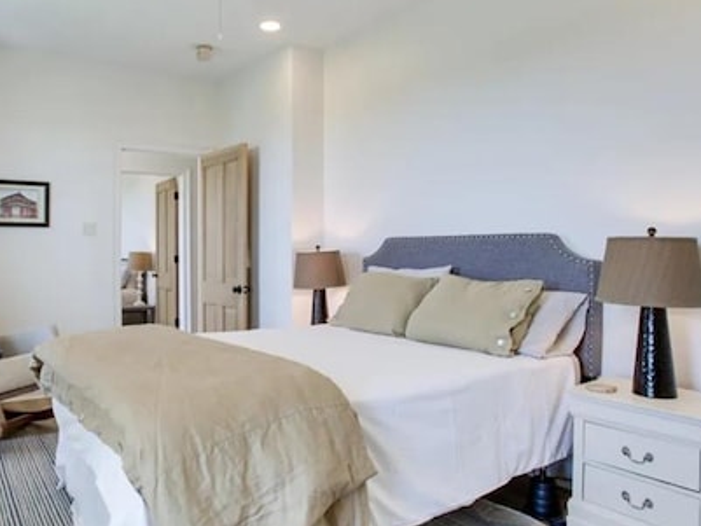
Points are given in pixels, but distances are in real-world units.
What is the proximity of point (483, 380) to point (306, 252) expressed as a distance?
2.29 m

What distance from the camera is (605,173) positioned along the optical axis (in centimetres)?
271

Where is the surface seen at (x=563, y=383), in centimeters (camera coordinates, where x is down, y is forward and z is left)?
(52, 252, -91)

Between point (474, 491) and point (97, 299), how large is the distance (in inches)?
147

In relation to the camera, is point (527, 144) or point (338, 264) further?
point (338, 264)

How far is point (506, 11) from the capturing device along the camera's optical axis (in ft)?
10.4

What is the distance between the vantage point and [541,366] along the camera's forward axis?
2.45 meters

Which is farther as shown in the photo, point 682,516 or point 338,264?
point 338,264

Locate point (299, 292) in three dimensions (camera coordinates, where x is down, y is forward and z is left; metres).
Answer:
(0.22, 4.41, 0.38)

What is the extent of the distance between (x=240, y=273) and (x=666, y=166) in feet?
10.2

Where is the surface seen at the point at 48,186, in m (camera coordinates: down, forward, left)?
(-0.61, 4.61, 2.40)

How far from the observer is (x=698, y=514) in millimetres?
1997

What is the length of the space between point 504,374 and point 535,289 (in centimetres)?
60

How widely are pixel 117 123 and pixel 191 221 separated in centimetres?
132

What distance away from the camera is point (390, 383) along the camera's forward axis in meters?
2.02

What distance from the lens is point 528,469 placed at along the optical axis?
232 centimetres

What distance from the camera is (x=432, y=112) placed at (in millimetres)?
3566

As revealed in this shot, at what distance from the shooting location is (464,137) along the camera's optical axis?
11.0 feet

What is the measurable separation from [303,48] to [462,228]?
6.67 ft

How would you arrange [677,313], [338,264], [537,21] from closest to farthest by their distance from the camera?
1. [677,313]
2. [537,21]
3. [338,264]

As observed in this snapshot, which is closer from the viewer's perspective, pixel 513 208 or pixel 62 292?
pixel 513 208

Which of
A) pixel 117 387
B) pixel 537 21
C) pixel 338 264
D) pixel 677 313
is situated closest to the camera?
pixel 117 387

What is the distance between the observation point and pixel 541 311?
2696 mm
